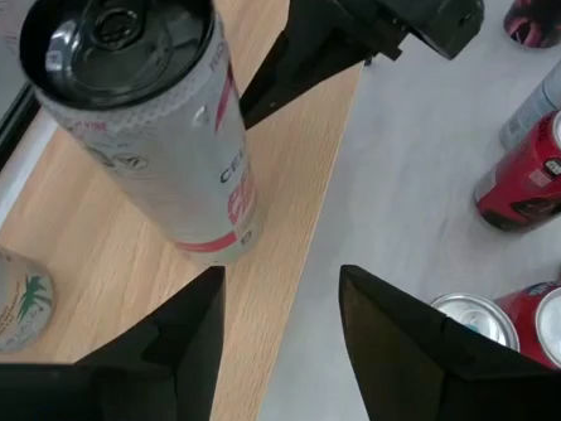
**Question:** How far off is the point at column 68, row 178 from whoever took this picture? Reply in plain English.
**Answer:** That's 26.1 cm.

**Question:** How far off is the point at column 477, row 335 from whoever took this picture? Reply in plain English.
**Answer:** That's 7.1 cm.

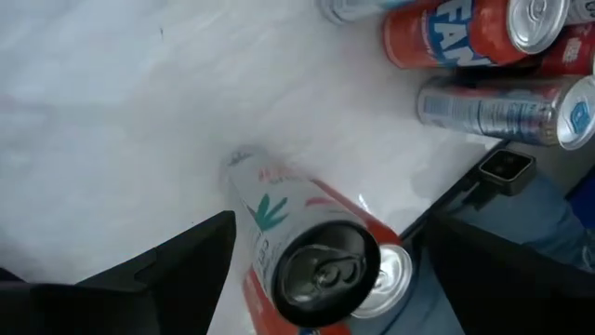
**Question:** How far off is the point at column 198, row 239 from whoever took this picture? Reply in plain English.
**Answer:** That's 7.9 cm.

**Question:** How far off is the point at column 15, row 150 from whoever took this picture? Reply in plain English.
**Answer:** That's 20.1 cm.

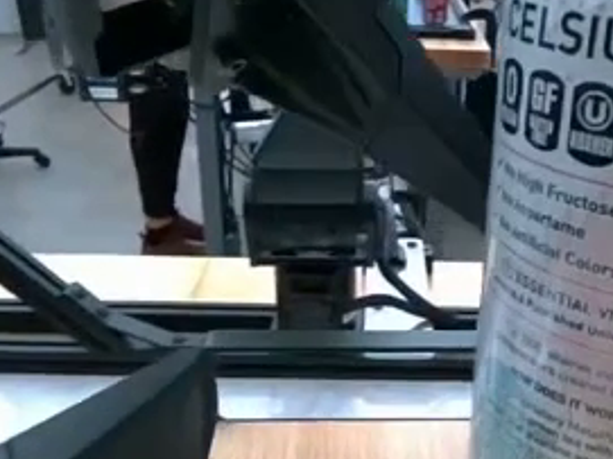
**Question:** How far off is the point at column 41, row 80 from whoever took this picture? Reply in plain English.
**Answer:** That's 453.5 cm.

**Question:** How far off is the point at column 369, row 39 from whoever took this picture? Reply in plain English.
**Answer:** That's 13.9 cm.

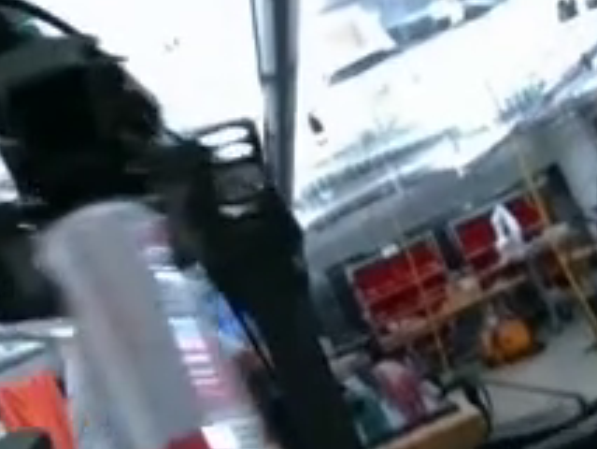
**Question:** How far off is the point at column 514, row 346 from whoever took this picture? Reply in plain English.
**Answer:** That's 506.7 cm.

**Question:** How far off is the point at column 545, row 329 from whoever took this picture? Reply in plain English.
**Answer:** That's 512.1 cm.

